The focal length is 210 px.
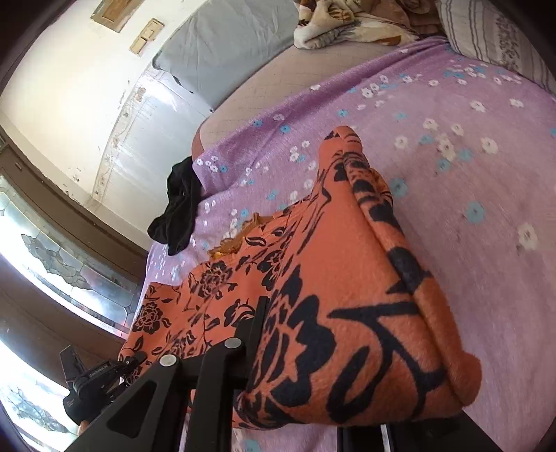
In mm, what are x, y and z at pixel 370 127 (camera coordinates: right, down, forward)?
(145, -191, 287)

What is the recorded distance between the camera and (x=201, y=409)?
0.149 feet

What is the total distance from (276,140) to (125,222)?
47.06 inches

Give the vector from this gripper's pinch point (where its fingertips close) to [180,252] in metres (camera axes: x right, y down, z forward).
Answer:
(-0.301, -0.013, 0.456)

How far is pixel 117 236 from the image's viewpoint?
1.043 m

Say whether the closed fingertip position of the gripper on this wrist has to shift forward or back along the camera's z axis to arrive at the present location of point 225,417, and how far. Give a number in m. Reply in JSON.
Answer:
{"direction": "back", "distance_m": 0.084}

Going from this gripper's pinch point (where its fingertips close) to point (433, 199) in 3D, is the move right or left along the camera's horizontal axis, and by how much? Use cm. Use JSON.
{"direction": "right", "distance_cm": 14.3}

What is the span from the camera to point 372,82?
0.331m

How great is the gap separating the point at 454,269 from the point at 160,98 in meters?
1.012

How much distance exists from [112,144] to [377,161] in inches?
45.54

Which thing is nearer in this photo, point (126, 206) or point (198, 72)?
point (198, 72)

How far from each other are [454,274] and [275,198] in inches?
11.96

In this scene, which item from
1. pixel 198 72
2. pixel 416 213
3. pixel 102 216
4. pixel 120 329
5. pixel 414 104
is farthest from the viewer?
pixel 102 216

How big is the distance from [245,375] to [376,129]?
13.75 inches

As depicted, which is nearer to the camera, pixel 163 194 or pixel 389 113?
pixel 389 113

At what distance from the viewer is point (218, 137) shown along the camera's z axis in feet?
1.723

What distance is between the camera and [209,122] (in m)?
0.560

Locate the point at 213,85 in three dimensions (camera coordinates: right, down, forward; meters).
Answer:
(-0.215, -0.508, 0.511)

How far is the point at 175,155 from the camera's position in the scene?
832 millimetres

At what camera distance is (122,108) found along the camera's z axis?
23.91 inches

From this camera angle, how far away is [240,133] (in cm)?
48.7

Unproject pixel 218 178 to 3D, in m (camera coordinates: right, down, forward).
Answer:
(-0.190, -0.198, 0.596)

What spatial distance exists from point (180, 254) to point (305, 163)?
440mm

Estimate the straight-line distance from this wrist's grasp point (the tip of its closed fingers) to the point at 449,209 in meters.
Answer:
0.165

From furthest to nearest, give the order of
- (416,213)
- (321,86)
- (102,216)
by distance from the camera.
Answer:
(102,216) > (321,86) > (416,213)

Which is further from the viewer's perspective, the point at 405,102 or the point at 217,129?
the point at 217,129

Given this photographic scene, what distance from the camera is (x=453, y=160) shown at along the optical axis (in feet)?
0.514
